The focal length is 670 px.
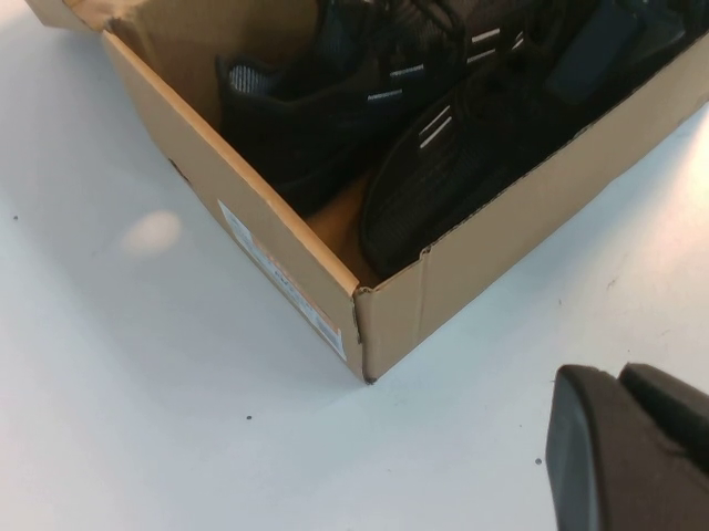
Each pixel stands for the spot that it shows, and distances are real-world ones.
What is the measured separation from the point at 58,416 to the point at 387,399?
19.2cm

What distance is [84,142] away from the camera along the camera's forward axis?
0.485 meters

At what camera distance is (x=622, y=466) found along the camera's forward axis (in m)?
0.079

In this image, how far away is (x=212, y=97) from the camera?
42.5 centimetres

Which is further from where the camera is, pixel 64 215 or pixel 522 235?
pixel 64 215

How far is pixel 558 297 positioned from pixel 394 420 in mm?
124

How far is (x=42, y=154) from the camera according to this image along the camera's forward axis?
483 mm

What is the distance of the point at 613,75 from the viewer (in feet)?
1.166

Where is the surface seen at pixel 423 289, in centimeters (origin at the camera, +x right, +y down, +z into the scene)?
(3.4, 0.4, 31.3)

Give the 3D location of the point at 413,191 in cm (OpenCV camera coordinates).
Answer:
(3.8, -5.3, 40.4)

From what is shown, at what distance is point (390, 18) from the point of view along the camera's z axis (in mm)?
386

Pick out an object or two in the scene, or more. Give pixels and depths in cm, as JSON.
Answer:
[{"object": "printed label", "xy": [277, 277], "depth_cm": 38.4}]

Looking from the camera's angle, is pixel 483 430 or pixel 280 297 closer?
pixel 483 430

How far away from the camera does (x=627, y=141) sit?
0.375 metres

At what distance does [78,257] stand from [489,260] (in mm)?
265

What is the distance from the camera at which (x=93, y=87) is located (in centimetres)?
50.7

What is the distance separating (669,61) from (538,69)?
78mm

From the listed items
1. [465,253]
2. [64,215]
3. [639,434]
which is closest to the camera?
[639,434]
